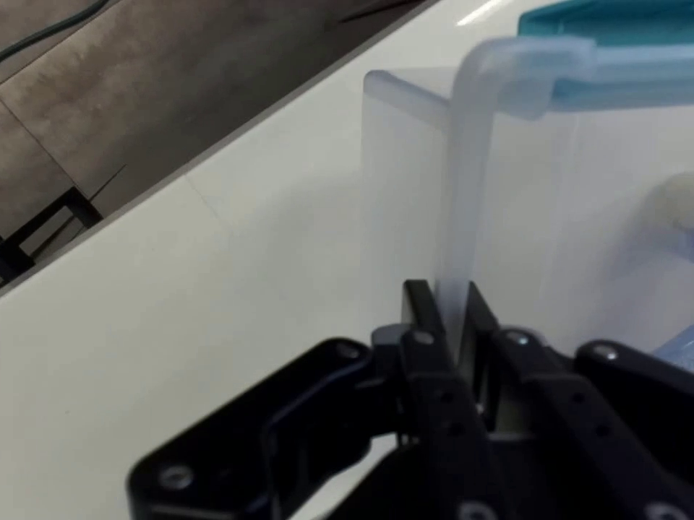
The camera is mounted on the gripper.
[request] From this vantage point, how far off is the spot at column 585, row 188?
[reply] 35.4 cm
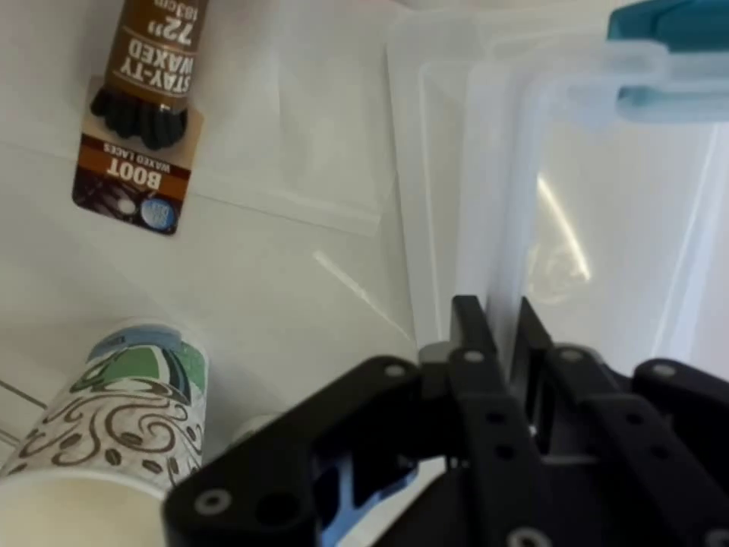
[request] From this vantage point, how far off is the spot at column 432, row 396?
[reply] 12.0 cm
